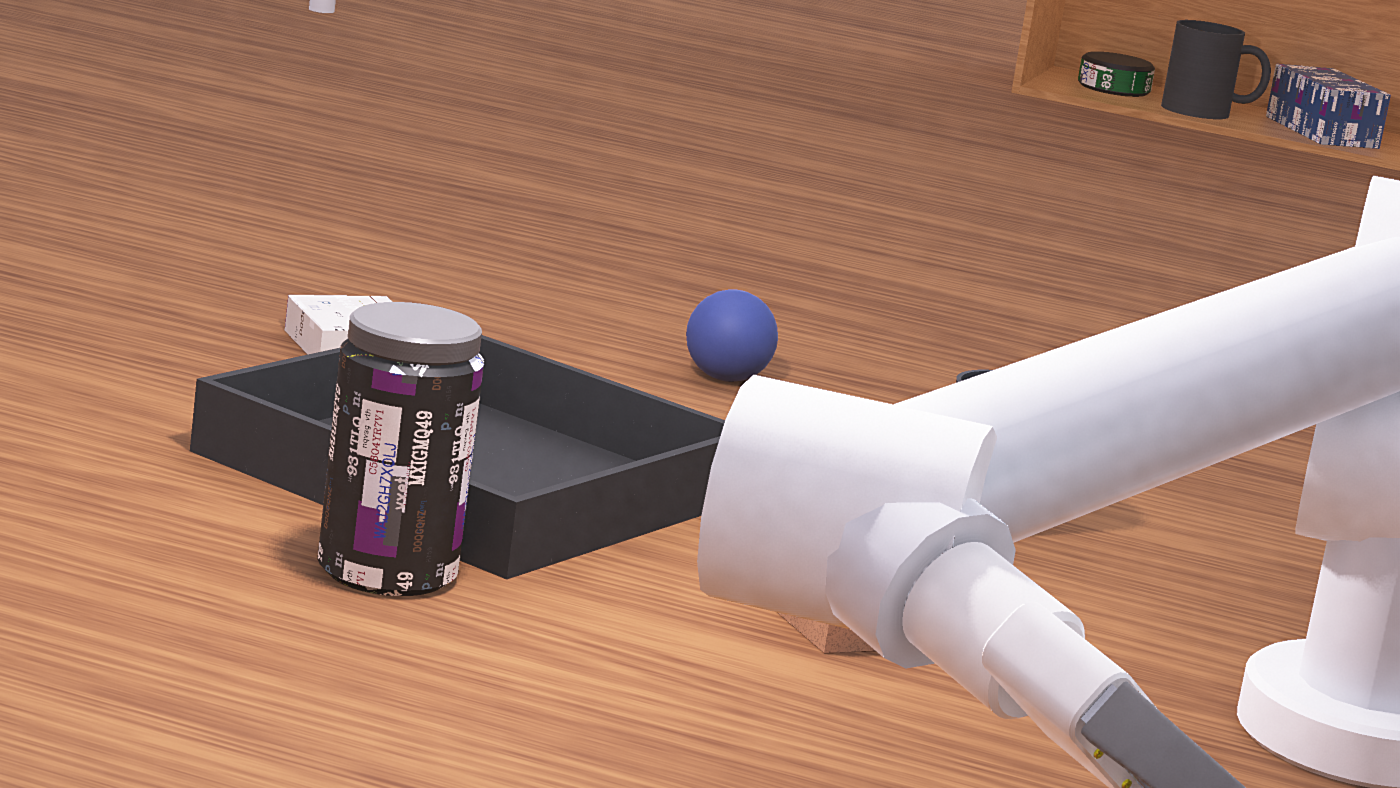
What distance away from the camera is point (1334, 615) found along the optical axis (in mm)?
1679

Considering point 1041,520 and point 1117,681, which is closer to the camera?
point 1117,681

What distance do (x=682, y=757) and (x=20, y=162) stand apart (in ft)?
3.885

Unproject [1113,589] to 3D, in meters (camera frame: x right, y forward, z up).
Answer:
(0.258, 1.911, -0.122)

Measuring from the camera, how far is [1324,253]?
2904 millimetres

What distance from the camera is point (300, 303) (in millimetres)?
2166

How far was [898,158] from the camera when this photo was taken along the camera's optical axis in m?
3.046

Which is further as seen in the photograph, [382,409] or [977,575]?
[382,409]

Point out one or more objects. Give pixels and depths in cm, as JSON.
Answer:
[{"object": "jar", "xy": [401, 448], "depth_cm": 169.8}]

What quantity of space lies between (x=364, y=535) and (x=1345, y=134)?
6.348ft

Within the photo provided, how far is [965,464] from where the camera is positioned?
1.363m

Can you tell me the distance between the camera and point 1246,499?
212.8cm

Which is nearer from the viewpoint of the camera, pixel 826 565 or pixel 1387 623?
pixel 826 565

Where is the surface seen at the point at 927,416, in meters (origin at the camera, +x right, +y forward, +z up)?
(0.104, 1.398, -0.010)

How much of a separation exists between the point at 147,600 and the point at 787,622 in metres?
0.368

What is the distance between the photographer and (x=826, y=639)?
5.690ft

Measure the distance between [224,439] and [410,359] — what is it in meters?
0.255

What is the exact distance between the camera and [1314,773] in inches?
65.73
